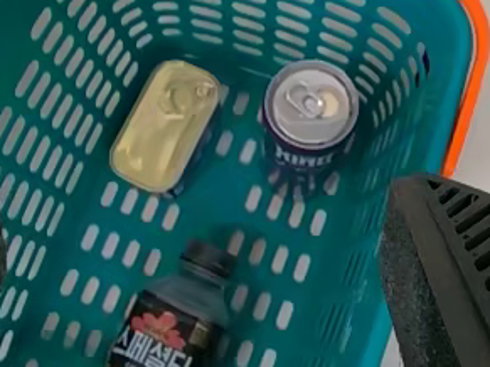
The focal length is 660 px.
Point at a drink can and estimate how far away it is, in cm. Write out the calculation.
Pixel: (310, 100)
Endpoints: (265, 99), (345, 142)
Span in pixels = √((345 − 265)² + (142 − 99)²) = 91 px
Actual span ≈ 5.2 cm
Depth = focal length × actual span ÷ span in pixels = 660 × 5.2 ÷ 91 = 37.7 cm
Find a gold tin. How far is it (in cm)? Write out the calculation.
Pixel: (154, 150)
Endpoints: (135, 186), (196, 65)
Span in pixels = √((196 − 135)² + (186 − 65)²) = 136 px
Actual span ≈ 10.2 cm
Depth = focal length × actual span ÷ span in pixels = 660 × 10.2 ÷ 136 = 49.5 cm
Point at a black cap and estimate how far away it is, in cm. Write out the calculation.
Pixel: (201, 255)
Endpoints: (186, 248), (232, 269)
Span in pixels = √((232 − 186)² + (269 − 248)²) = 51 px
Actual span ≈ 3.5 cm
Depth = focal length × actual span ÷ span in pixels = 660 × 3.5 ÷ 51 = 45.3 cm
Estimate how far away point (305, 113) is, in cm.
38.0
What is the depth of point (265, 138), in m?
0.409
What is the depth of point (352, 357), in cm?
30.7
